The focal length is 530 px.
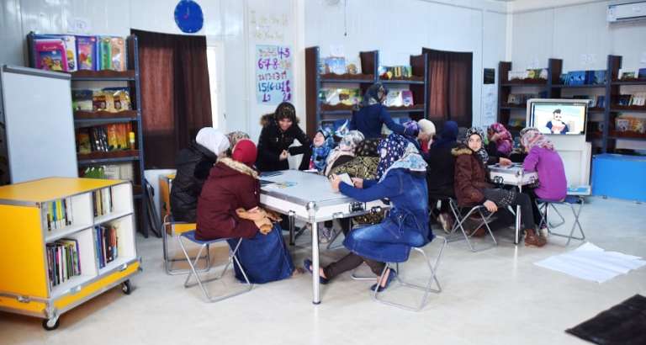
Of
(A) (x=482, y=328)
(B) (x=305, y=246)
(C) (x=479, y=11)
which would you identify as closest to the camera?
(A) (x=482, y=328)

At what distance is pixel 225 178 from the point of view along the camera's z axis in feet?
12.5

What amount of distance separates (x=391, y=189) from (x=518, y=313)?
1.18 m

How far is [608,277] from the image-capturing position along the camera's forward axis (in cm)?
424

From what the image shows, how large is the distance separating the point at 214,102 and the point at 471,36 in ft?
15.5

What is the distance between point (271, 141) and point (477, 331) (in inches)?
114

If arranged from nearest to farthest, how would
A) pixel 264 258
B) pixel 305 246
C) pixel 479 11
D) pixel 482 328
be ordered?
1. pixel 482 328
2. pixel 264 258
3. pixel 305 246
4. pixel 479 11

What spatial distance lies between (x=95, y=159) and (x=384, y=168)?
3.04 meters

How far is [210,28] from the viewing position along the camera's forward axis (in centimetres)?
607

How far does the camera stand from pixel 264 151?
211 inches

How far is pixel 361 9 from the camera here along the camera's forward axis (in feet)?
24.1

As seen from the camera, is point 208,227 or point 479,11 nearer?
point 208,227

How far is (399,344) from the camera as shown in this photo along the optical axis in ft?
10.2

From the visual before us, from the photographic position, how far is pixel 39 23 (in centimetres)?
506

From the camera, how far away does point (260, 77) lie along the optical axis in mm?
6449

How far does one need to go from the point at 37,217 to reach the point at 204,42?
3.29 metres

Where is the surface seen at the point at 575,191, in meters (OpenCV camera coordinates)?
(3.34, 0.25, 7.05)

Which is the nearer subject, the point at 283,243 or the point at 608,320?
the point at 608,320

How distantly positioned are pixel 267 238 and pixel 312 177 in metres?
0.73

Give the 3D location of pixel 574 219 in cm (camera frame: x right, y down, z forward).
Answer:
(297, 55, 630)

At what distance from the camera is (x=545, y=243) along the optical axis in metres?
5.18

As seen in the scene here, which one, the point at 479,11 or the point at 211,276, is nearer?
the point at 211,276

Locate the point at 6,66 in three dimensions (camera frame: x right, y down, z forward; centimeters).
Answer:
(-238, -80, 400)
